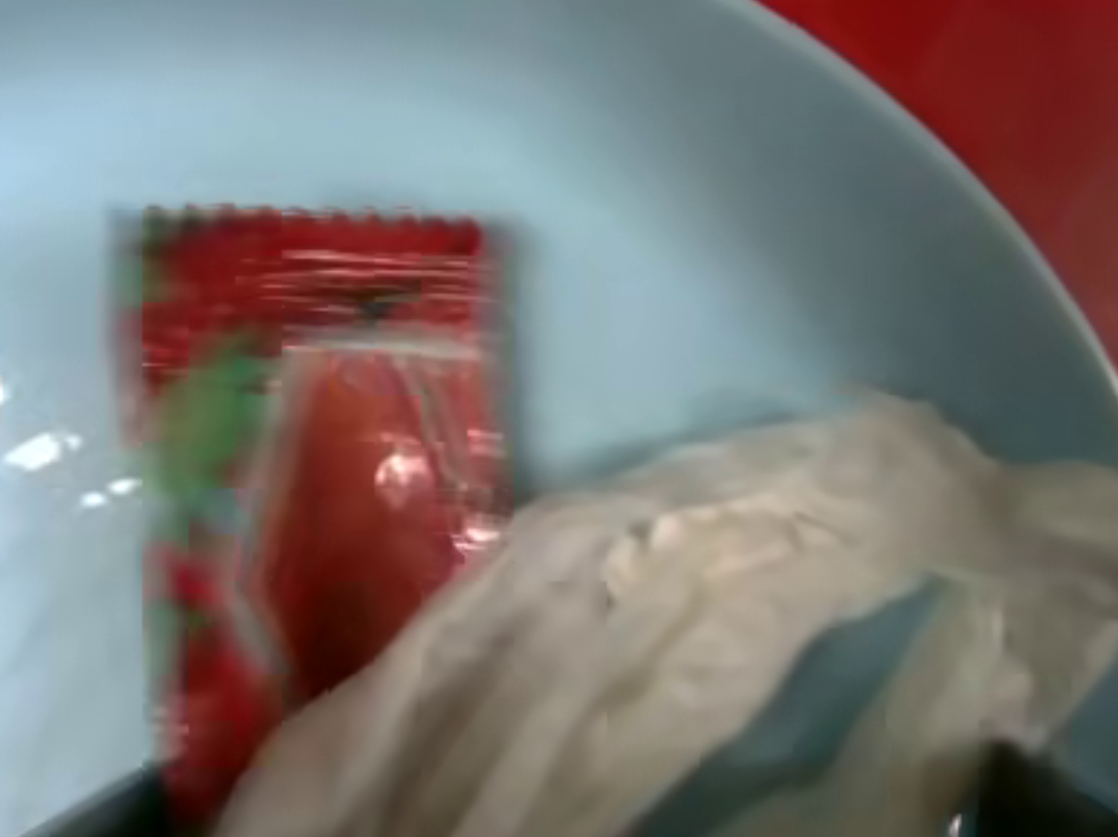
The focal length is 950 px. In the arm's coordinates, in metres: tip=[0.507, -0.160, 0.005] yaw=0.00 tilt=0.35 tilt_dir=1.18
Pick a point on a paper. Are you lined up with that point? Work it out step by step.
Paper: at (463, 759)
Spot straight below the gripper: (598, 790)
Gap right in the image: about -0.013 m
Gap up in the image: about 0.008 m
Image right, in the arm's axes = (cos(yaw), sin(yaw)) = (cos(0.00), sin(0.00)) = (1.000, 0.000)
Image up, in the arm's axes = (-sin(yaw), cos(yaw)) = (0.000, 1.000)
Move = gap right * image right + gap up * image up = -0.013 * (1.000, 0.000) + 0.008 * (0.000, 1.000) = (-0.013, 0.008) m
Goal = tip + move = (0.507, -0.160) + (-0.013, 0.008) = (0.494, -0.152) m
Distance to move = sqrt((-0.013)^2 + 0.008^2) = 0.015 m
Lined up (within 0.02 m)? 0.015 < 0.02, so yes
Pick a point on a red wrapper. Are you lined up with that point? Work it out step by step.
Red wrapper: at (306, 454)
Spot straight below the gripper: (598, 790)
Gap right in the image: about -0.027 m
Gap up in the image: about 0.034 m
Image right, in the arm's axes = (cos(yaw), sin(yaw)) = (cos(0.00), sin(0.00)) = (1.000, 0.000)
Image up, in the arm's axes = (-sin(yaw), cos(yaw)) = (0.000, 1.000)
Move = gap right * image right + gap up * image up = -0.027 * (1.000, 0.000) + 0.034 * (0.000, 1.000) = (-0.027, 0.034) m
Goal = tip + move = (0.507, -0.160) + (-0.027, 0.034) = (0.480, -0.126) m
Distance to move = sqrt((-0.027)^2 + 0.034^2) = 0.043 m
Lined up (within 0.02 m)? 0.043 >= 0.02, so no
